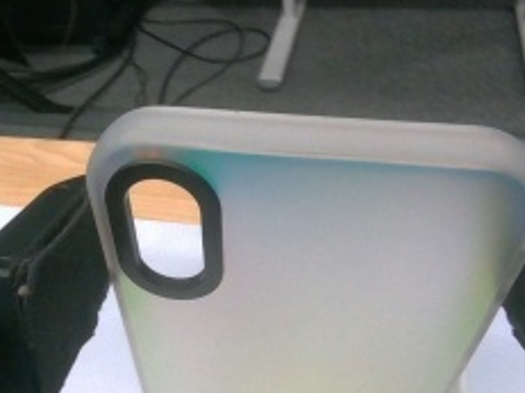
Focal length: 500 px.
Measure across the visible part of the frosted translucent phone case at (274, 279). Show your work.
Actual size ≈ 6.5 cm
Edge pixels: (114, 279), (514, 279)
Apparent size = 514 - 114 = 400 px
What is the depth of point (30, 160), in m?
0.465
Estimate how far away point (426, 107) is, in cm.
135.5
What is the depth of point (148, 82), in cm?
157.0
